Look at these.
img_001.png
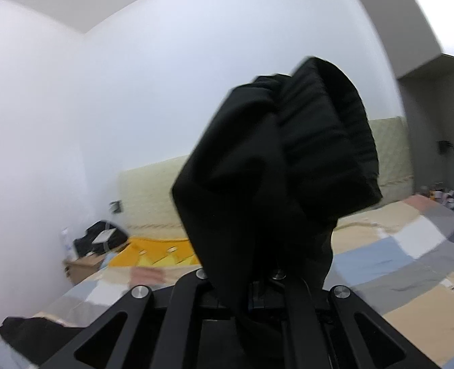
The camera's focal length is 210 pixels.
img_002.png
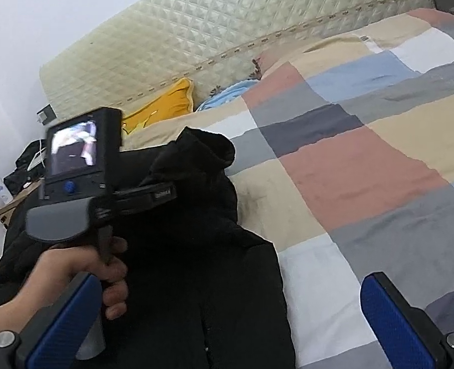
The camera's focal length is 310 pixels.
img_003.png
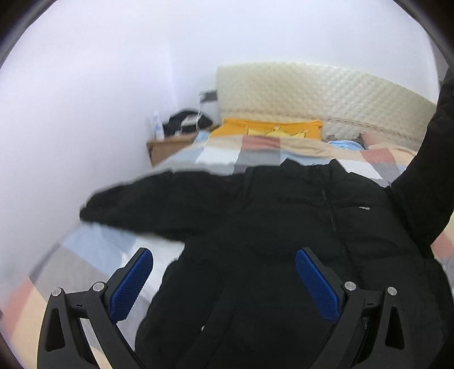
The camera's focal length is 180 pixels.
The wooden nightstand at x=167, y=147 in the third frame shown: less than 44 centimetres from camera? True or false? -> False
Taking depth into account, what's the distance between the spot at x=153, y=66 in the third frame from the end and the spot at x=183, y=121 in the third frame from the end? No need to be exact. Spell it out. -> Forty-eight centimetres
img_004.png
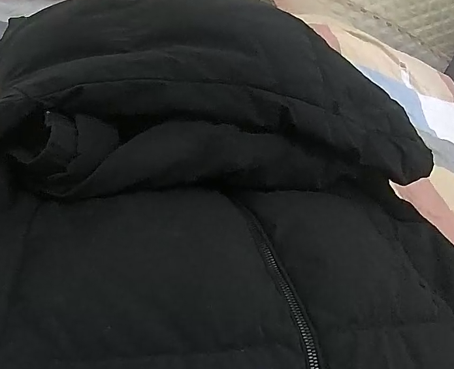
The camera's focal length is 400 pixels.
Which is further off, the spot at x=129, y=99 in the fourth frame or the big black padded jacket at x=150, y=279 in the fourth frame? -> The spot at x=129, y=99 in the fourth frame
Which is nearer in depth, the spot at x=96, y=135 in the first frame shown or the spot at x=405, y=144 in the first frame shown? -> The spot at x=405, y=144 in the first frame shown
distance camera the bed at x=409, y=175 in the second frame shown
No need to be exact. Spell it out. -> Thirty-seven centimetres
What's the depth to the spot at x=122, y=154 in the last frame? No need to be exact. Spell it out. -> Twenty-eight centimetres
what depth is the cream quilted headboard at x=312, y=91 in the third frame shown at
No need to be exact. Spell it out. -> Eighty-one centimetres
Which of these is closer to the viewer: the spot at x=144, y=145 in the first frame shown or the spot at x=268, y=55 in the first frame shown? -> The spot at x=268, y=55 in the first frame shown
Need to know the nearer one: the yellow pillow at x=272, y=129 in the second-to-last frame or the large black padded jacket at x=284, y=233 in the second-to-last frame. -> The large black padded jacket
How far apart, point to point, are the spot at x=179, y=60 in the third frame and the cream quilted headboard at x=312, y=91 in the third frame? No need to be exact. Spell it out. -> One hundred eight centimetres
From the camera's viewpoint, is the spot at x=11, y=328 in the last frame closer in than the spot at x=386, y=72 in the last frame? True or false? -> True
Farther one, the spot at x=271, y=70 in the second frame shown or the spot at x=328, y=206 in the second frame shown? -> The spot at x=271, y=70 in the second frame shown
